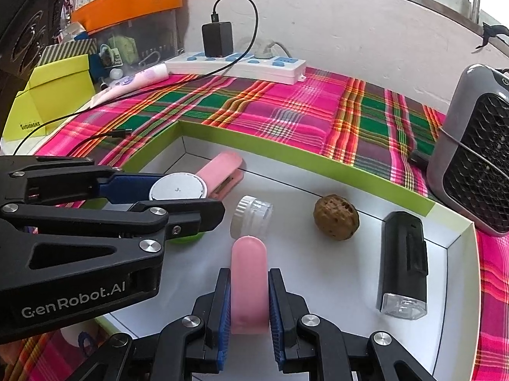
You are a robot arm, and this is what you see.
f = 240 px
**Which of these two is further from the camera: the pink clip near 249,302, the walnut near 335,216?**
The walnut.

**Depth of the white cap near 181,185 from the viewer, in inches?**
Approximately 5.3in.

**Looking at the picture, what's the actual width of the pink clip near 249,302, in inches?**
Approximately 0.7in.

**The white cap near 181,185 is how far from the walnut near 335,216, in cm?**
Approximately 9.0cm.

